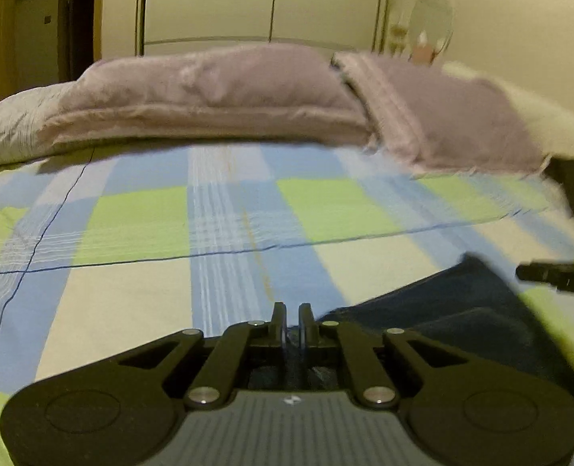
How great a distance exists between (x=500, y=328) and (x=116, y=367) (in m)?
0.281

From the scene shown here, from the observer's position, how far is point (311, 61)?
66.9 cm

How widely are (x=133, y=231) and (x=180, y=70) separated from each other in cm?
39.7

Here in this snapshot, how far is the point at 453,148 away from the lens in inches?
25.06

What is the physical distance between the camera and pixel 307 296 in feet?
0.928

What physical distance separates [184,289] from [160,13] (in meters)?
1.951

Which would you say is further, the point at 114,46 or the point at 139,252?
the point at 114,46

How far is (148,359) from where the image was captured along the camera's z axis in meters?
0.072

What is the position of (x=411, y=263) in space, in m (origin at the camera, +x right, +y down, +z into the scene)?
(0.151, 0.036, 0.339)

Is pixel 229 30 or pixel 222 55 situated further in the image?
pixel 229 30

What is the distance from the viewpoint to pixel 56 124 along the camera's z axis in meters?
0.425

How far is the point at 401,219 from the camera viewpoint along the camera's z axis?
42.2 centimetres

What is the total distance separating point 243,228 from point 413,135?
0.472 m

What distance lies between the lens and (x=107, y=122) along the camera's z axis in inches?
18.67

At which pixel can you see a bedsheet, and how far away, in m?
[138, 221], 0.356 m

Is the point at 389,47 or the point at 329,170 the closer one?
the point at 329,170

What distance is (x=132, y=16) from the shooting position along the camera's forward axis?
131.0 cm

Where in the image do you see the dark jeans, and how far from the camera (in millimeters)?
[450, 321], 214 millimeters

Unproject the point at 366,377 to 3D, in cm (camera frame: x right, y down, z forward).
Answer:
(1.9, 3.4, 6.3)
